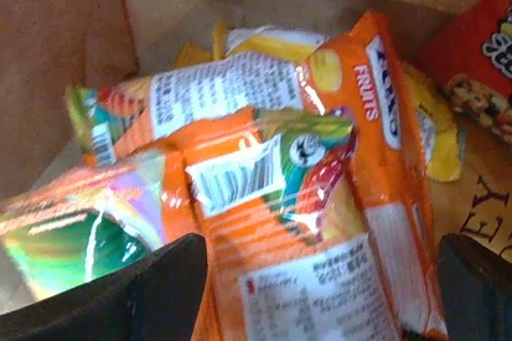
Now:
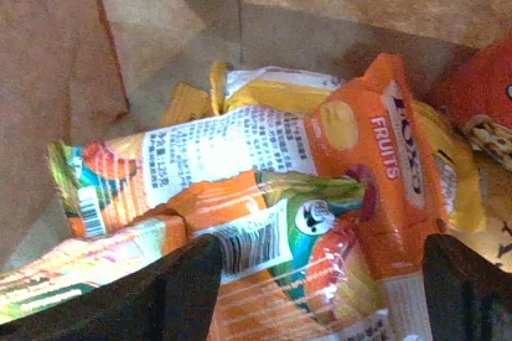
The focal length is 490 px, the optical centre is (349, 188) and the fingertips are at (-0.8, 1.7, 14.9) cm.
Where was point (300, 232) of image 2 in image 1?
[292, 163]
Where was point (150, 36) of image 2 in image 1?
out of view
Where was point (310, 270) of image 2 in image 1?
[301, 198]
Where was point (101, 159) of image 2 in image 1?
[113, 99]
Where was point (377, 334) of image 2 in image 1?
[358, 255]
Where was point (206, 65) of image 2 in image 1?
[210, 25]
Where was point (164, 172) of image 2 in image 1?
[169, 110]
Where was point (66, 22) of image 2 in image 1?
out of view
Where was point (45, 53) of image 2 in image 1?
[65, 6]
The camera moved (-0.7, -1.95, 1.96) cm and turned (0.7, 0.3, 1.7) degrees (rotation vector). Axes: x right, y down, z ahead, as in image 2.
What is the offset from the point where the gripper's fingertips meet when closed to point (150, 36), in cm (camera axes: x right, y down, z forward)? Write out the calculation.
In image 1: out of view, so can't triangulate
Depth by eye ≈ 23.6 cm
Right of the camera = (x − centre x) × depth / focal length = (150 − 349) × 23.6 / 490 = -9.6 cm
Down from the camera = (y − centre y) × depth / focal length = (36 − 188) × 23.6 / 490 = -7.3 cm
From the fingertips = (right, down, depth) − fingertips = (-9.6, -7.3, 23.6) − (-0.8, 1.7, 14.9) = (-8.8, -9.0, 8.7) cm
Between the fingers? no
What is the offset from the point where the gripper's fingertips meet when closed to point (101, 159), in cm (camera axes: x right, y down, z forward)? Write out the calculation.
In image 1: (113, 99)
Lens distortion: small
Without the rotation = (113, 99) rotated by (-0.7, -0.3, -1.7) degrees = (108, 112)
Parallax in y = 112 − 159 = -47 px
Pixels from centre = 112 − 188 = -76 px
Depth = (focal length × move down − pixels from centre × move ahead) / parallax = (490 × (-1.95) − (-76) × 1.96) / (-47) = (-955.5 − (-148.96)) / (-47) = -806.54 / (-47) = 17.2 cm
Right of the camera = (x − centre x) × depth / focal length = (101 − 349) × 17.2 / 490 = -8.7 cm
Down from the camera = (y − centre y) × depth / focal length = (159 − 188) × 17.2 / 490 = -1.0 cm
From the fingertips = (right, down, depth) − fingertips = (-8.7, -1.0, 17.2) − (-0.8, 1.7, 14.9) = (-7.9, -2.7, 2.3) cm
Between the fingers? no
